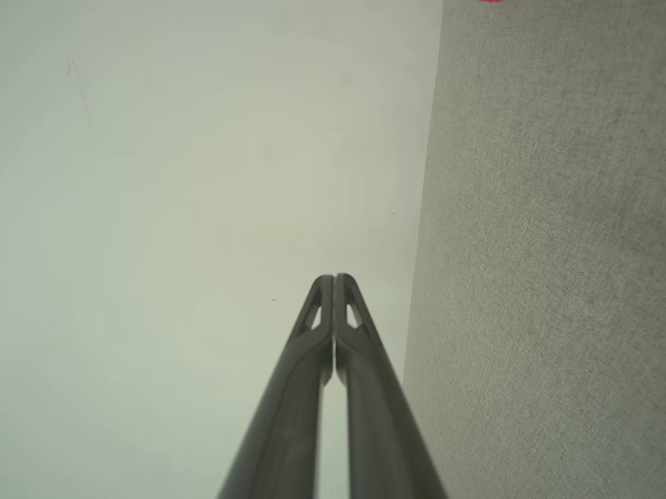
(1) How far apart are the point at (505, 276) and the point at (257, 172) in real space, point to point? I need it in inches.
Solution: 14.5
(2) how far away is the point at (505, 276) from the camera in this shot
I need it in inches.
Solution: 9.3
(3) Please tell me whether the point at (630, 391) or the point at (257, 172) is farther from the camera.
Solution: point at (257, 172)
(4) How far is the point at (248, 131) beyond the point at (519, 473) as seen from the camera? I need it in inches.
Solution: 10.4
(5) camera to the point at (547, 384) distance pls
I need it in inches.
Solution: 7.3
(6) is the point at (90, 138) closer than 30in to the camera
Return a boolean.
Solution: true
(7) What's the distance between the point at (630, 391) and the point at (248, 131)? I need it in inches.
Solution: 18.7
